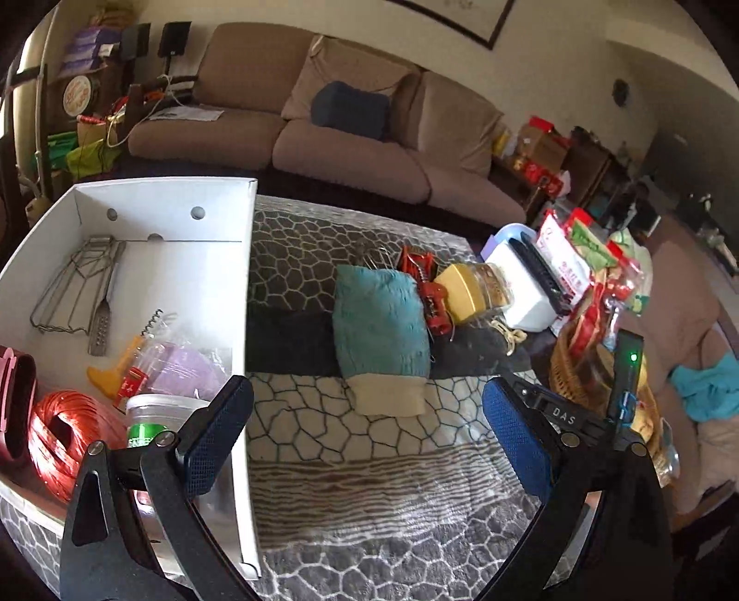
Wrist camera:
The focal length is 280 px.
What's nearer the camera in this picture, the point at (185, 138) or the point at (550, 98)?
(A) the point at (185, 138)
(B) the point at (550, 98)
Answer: A
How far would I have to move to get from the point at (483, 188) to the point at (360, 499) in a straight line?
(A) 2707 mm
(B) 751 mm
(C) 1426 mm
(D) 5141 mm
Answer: C
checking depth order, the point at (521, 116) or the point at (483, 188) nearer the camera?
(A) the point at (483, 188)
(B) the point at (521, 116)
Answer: A
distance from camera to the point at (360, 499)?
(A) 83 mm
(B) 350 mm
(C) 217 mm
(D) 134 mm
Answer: C
